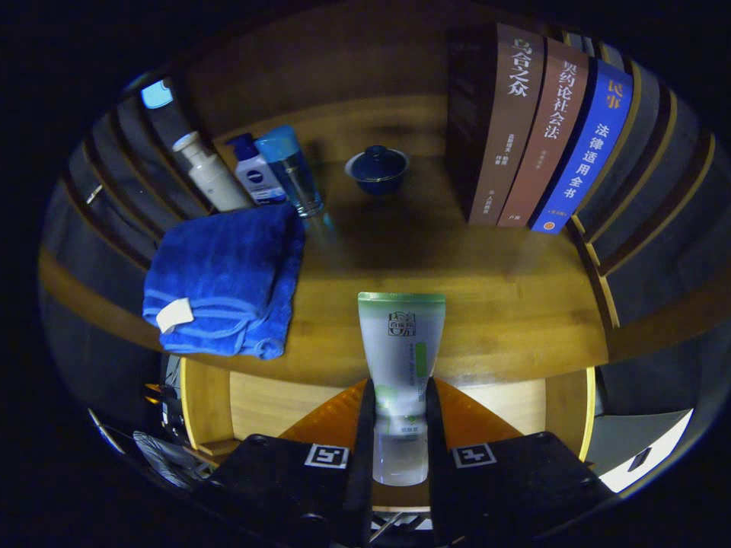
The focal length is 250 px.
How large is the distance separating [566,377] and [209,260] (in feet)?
1.367

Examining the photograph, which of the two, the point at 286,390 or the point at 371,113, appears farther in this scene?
the point at 286,390

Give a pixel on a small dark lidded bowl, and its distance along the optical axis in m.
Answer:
(376, 169), 0.266 m

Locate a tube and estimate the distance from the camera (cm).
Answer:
[401,358], 11.5 cm

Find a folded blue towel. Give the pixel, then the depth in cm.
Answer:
[222, 281], 20.4 cm

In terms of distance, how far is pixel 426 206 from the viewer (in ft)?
0.921

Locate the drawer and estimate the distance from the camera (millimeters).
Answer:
(268, 403), 310 millimeters

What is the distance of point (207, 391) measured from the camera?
275mm

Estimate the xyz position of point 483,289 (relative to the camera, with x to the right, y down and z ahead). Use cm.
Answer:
(11.2, 1.7, 21.7)

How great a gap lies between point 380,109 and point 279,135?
0.498 feet

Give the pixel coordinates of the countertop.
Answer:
(504,304)

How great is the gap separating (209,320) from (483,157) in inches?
11.54

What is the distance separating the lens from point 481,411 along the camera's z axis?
8.3 cm

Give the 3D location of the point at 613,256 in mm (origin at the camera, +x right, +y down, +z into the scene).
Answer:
(232, -23, 148)

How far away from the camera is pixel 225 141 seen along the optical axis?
30.2 centimetres

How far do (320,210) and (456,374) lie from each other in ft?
0.865

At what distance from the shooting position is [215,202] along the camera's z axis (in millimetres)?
278

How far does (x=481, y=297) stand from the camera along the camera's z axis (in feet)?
0.702

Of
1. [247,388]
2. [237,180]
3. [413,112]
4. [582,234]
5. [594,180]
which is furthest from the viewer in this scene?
[247,388]

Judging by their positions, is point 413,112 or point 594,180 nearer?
point 594,180

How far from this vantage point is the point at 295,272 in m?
0.258

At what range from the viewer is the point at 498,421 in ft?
0.234
